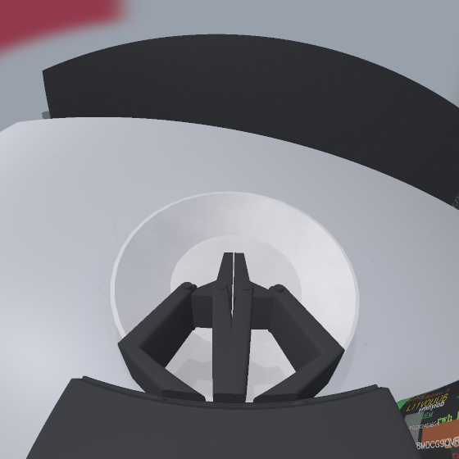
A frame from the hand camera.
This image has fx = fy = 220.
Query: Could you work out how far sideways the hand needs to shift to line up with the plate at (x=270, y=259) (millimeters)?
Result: 29 mm to the right
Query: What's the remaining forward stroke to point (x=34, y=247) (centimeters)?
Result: 1.4 cm
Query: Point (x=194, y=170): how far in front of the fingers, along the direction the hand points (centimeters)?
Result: 15.2 cm
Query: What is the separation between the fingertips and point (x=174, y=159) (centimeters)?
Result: 20.8 cm
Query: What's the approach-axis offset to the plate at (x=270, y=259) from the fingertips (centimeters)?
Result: 3.1 cm
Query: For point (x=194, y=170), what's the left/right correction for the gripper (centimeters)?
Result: 5.1 cm to the left
